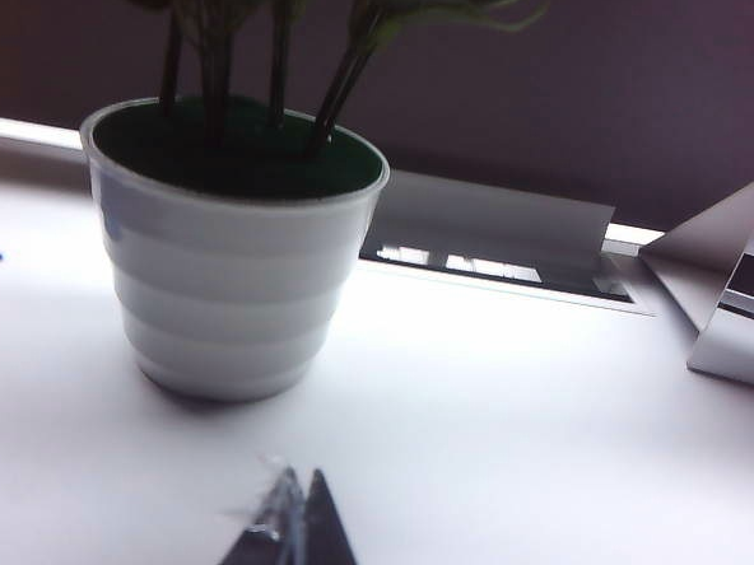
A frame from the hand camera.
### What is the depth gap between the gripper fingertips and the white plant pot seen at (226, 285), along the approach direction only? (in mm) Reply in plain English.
Looks like 175 millimetres.

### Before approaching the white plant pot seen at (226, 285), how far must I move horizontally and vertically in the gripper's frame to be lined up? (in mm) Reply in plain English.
You'd move 56 millimetres left and 68 millimetres down.

